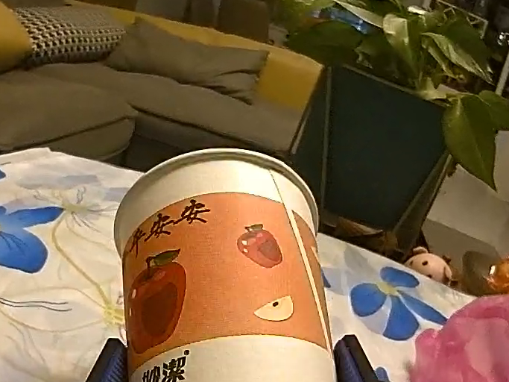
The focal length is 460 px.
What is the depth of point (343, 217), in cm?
47.6
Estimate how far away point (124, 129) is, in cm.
133.0
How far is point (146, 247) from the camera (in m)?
0.118
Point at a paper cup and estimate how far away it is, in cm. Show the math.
Pixel: (215, 234)
Edges: (126, 328), (325, 306)
Span in pixels = √((325 − 126)² + (328 − 306)²) = 200 px
True span ≈ 4.9 cm
Depth = focal length × true span ÷ span in pixels = 460 × 4.9 ÷ 200 = 11.3 cm
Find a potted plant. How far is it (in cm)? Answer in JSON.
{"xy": [430, 52], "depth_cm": 33.5}
